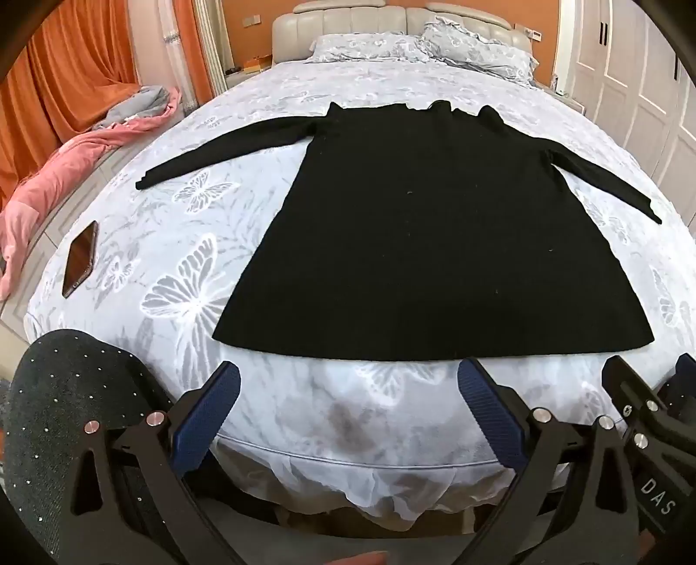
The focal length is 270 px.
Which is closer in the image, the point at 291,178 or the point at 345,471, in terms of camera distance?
the point at 345,471

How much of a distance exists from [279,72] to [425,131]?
3.554 feet

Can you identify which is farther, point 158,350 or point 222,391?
point 158,350

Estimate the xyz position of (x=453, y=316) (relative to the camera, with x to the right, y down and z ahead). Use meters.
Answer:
(0.079, 0.024, 0.185)

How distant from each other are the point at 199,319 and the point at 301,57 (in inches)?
73.18

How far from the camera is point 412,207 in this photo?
10.04 inches

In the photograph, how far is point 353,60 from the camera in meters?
1.057

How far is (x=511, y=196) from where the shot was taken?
0.867 feet

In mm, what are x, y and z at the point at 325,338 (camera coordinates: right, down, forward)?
(-15, 39, 184)

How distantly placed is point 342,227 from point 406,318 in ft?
0.348

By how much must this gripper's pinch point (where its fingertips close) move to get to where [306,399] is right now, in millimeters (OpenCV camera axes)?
(-25, 41, 32)

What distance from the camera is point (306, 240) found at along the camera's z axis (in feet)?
0.771

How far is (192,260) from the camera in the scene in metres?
0.242

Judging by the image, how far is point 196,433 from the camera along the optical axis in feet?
0.222

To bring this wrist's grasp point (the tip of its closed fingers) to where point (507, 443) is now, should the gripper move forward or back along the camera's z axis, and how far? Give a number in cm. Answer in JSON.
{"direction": "back", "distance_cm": 6.8}

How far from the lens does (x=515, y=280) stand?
0.197 m

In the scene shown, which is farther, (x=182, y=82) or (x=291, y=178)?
(x=182, y=82)

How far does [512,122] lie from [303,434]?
71.0cm

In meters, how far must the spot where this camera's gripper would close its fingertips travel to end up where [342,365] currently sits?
0.049

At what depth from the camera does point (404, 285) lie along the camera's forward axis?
0.664ft

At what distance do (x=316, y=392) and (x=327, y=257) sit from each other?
110 millimetres

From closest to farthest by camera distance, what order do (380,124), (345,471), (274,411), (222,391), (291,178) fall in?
(222,391)
(345,471)
(274,411)
(291,178)
(380,124)

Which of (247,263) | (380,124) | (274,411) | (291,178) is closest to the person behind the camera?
(274,411)

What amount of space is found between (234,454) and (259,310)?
11.2 centimetres

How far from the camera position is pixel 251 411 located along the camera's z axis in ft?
0.519

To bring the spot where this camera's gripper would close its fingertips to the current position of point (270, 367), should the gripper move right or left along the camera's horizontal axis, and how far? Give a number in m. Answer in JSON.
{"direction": "left", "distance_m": 0.053}

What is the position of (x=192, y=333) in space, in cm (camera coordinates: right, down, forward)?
(-12.6, 4.2, 19.3)
